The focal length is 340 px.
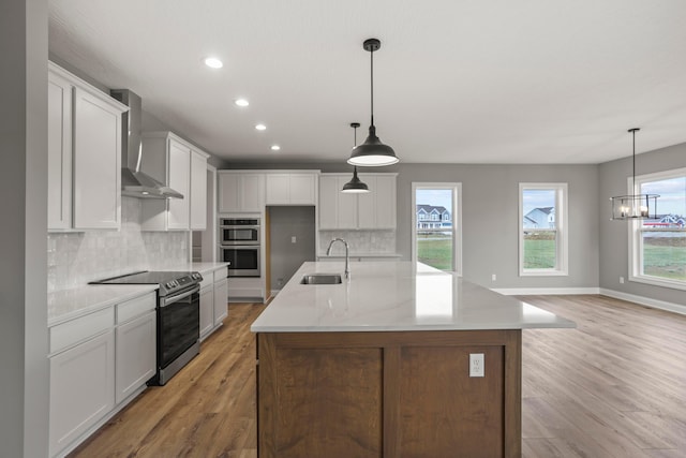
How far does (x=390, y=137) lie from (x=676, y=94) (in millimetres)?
2982

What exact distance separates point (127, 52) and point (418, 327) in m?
2.75

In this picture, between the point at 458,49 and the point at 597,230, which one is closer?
the point at 458,49

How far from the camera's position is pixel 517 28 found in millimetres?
2199

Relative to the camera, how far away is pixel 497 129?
14.6ft

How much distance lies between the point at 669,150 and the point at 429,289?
560cm

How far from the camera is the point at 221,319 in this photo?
452 centimetres

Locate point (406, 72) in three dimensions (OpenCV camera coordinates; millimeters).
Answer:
(525, -1287, 2820)

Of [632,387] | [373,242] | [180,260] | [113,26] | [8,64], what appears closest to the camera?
[8,64]

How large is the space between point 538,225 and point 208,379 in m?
6.57

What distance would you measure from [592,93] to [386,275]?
104 inches

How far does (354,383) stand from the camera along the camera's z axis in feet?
5.49

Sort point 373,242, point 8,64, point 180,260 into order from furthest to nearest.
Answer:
point 373,242, point 180,260, point 8,64

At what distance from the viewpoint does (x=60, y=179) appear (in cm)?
219

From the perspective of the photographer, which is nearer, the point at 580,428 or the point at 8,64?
the point at 8,64

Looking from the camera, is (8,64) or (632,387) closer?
(8,64)

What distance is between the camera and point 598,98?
3396 millimetres

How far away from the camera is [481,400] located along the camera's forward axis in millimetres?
1685

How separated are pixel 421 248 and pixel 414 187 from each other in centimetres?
121

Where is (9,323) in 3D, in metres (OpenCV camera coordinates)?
(-1.52, 0.43, 1.56)

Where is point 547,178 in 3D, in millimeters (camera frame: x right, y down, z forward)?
(4032, -995, 6770)

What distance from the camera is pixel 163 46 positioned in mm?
2420

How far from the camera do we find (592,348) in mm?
3773
